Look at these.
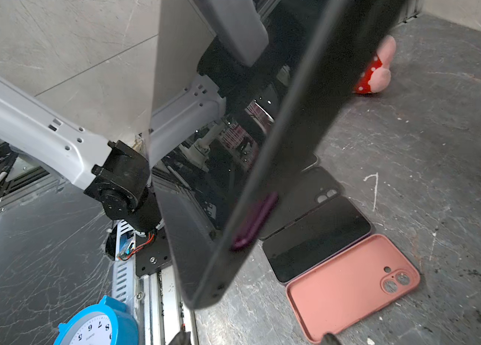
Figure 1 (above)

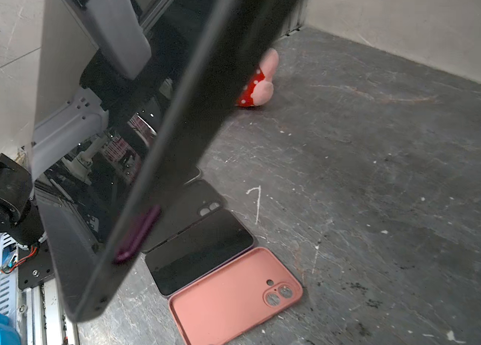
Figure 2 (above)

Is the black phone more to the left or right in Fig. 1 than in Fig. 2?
Right.

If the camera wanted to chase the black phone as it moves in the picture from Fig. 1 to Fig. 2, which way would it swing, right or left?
Left.

